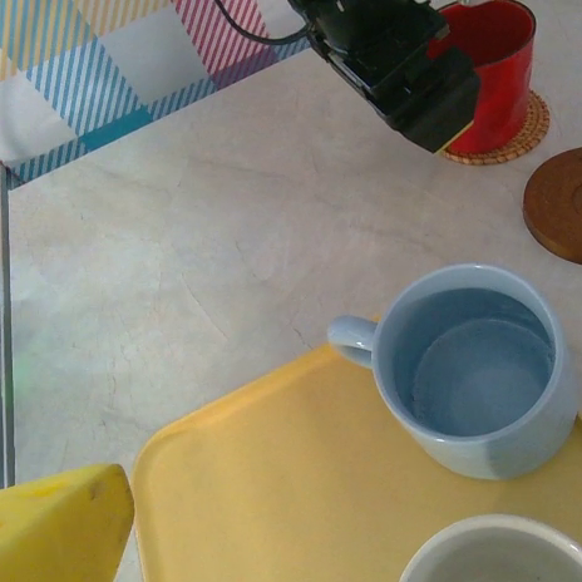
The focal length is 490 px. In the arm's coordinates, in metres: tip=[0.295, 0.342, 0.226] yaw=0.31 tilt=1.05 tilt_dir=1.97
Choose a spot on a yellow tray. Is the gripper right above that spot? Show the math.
Yellow tray: at (291, 492)
Spot straight below the gripper: (418, 554)
Gap right in the image ≈ -0.084 m
Gap up in the image ≈ 0.048 m
Image right, in the arm's axes = (cos(yaw), sin(yaw)) = (cos(0.31), sin(0.31)) = (0.952, 0.305)
Image up, in the arm's axes = (-sin(yaw), cos(yaw)) = (-0.305, 0.952)
Move = gap right × image right + gap up × image up = -0.084 × (0.952, 0.305) + 0.048 × (-0.305, 0.952) = (-0.095, 0.020) m
Goal = tip + move = (0.295, 0.342) + (-0.095, 0.020) = (0.200, 0.362) m
Length of the move = √((-0.095)² + 0.020²) = 0.097 m
Lined up (within 0.02 m)? 0.097 ≥ 0.02, so no
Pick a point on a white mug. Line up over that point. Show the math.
White mug: at (492, 557)
Spot straight below the gripper: (418, 554)
Gap right in the image ≈ 0.030 m
Gap up in the image ≈ 0.004 m
Image right, in the arm's axes = (cos(yaw), sin(yaw)) = (cos(0.31), sin(0.31)) = (0.952, 0.305)
Image up, in the arm's axes = (-sin(yaw), cos(yaw)) = (-0.305, 0.952)
Move = gap right × image right + gap up × image up = 0.030 × (0.952, 0.305) + 0.004 × (-0.305, 0.952) = (0.027, 0.013) m
Goal = tip + move = (0.295, 0.342) + (0.027, 0.013) = (0.322, 0.355) m
Length of the move = √(0.027² + 0.013²) = 0.030 m
Lined up before moving (within 0.02 m)? 0.030 ≥ 0.02, so no
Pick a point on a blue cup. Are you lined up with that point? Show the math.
Blue cup: at (467, 354)
Spot straight below the gripper: (418, 554)
Gap right in the image ≈ 0.031 m
Gap up in the image ≈ 0.122 m
Image right, in the arm's axes = (cos(yaw), sin(yaw)) = (cos(0.31), sin(0.31)) = (0.952, 0.305)
Image up, in the arm's axes = (-sin(yaw), cos(yaw)) = (-0.305, 0.952)
Move = gap right × image right + gap up × image up = 0.031 × (0.952, 0.305) + 0.122 × (-0.305, 0.952) = (-0.008, 0.126) m
Goal = tip + move = (0.295, 0.342) + (-0.008, 0.126) = (0.287, 0.468) m
Length of the move = √((-0.008)² + 0.126²) = 0.126 m
Lined up (within 0.02 m)? 0.126 ≥ 0.02, so no
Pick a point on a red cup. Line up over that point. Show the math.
Red cup: at (492, 31)
Spot straight below the gripper: (418, 554)
Gap right in the image ≈ 0.080 m
Gap up in the image ≈ 0.366 m
Image right, in the arm's axes = (cos(yaw), sin(yaw)) = (cos(0.31), sin(0.31)) = (0.952, 0.305)
Image up, in the arm's axes = (-sin(yaw), cos(yaw)) = (-0.305, 0.952)
Move = gap right × image right + gap up × image up = 0.080 × (0.952, 0.305) + 0.366 × (-0.305, 0.952) = (-0.035, 0.373) m
Goal = tip + move = (0.295, 0.342) + (-0.035, 0.373) = (0.260, 0.715) m
Length of the move = √((-0.035)² + 0.373²) = 0.375 m
Lined up before moving (within 0.02 m)? 0.375 ≥ 0.02, so no
